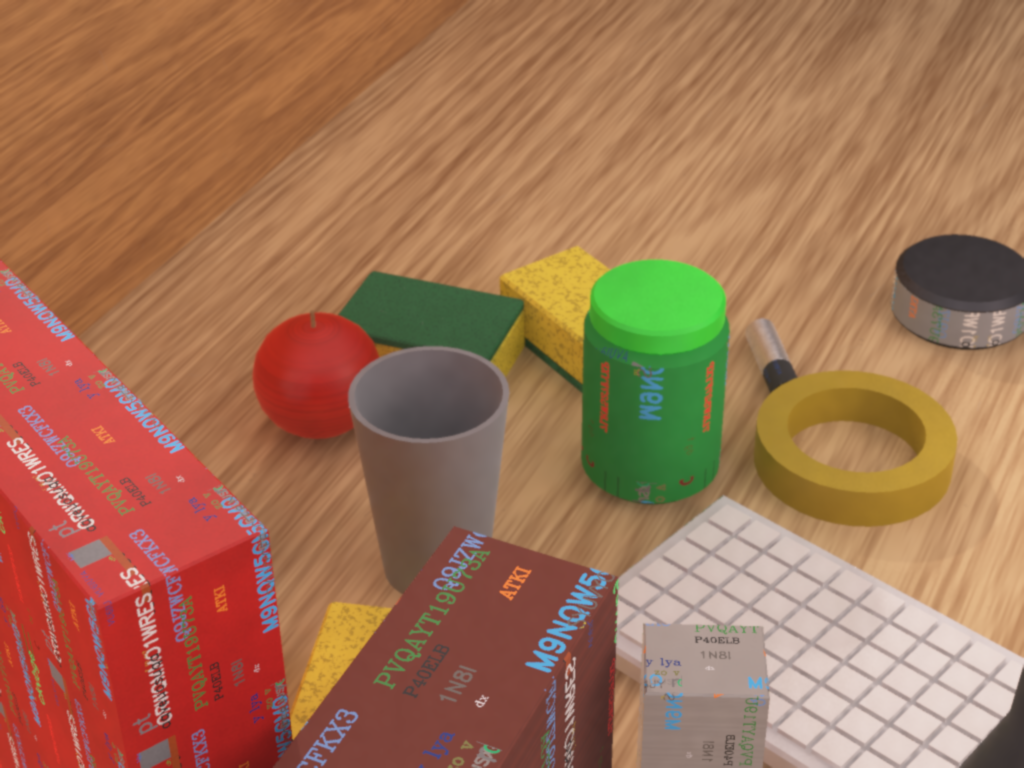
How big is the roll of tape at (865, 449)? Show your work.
Physical span ≈ 10.7 cm
Endpoints: (756, 433), (953, 463)
Span in the image = √((953 - 756)² + (463 - 433)²) = 199 px
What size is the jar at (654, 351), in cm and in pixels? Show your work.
Physical span ≈ 13.1 cm
Endpoints: (643, 503), (661, 260)
Span in the image = √((661 - 643)² + (503 - 260)²) = 244 px
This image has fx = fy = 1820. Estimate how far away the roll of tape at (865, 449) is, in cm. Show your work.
Depth = focal length · physical span / span in the image = 1820 · 10.7 / 199 = 97.9 cm
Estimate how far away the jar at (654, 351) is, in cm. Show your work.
Depth = focal length · physical span / span in the image = 1820 · 13.1 / 244 = 97.7 cm
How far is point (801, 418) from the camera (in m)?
1.039
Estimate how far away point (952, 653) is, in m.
0.877
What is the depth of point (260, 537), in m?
0.541
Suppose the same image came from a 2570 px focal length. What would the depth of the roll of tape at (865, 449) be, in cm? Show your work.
Depth = focal length · physical span / span in the image = 2570 · 10.7 / 199 = 138.2 cm
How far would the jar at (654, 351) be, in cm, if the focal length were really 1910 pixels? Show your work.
Depth = focal length · physical span / span in the image = 1910 · 13.1 / 244 = 102.5 cm
